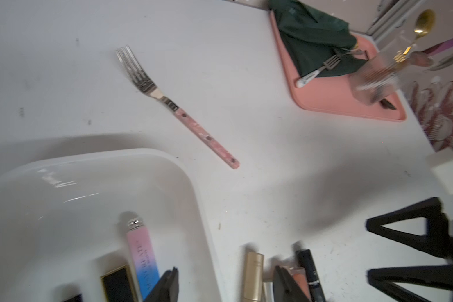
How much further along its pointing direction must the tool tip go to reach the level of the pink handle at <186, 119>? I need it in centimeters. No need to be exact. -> Roughly 21 centimeters
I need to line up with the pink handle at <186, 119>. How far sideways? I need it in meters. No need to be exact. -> 0.06 meters to the left
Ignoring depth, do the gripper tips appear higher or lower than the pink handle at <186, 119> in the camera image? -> Lower
